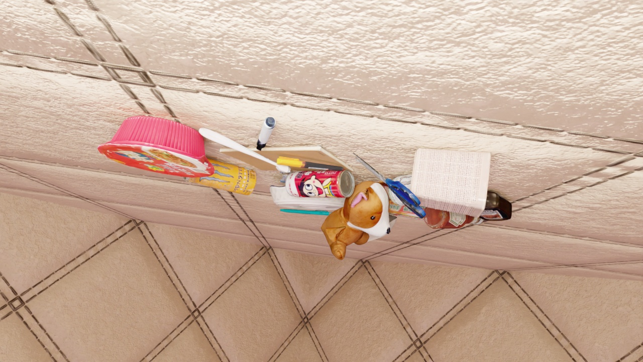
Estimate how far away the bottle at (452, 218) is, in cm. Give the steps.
Endpoints: (425, 210), (483, 221)
Real size ~ 13.3 cm
Size in the image = sqrt((483 - 425)**2 + (221 - 210)**2) = 59 px
Focal length ~ 460 px
Depth = focal length * real size / size in the image = 460 * 13.3 / 59 = 103.7 cm
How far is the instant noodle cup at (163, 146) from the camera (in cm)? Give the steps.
Endpoints: (98, 146), (214, 170)
Real size ~ 20.4 cm
Size in the image = sqrt((214 - 98)**2 + (170 - 146)**2) = 118 px
Depth = focal length * real size / size in the image = 460 * 20.4 / 118 = 79.5 cm
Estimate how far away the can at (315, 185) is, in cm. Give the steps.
Endpoints: (285, 183), (355, 183)
Real size ~ 13.7 cm
Size in the image = 355 - 285 = 70 px
Depth = focal length * real size / size in the image = 460 * 13.7 / 70 = 90.0 cm
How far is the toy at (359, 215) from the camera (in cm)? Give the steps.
Endpoints: (323, 234), (388, 198)
Real size ~ 15.2 cm
Size in the image = sqrt((388 - 323)**2 + (234 - 198)**2) = 74 px
Depth = focal length * real size / size in the image = 460 * 15.2 / 74 = 94.5 cm
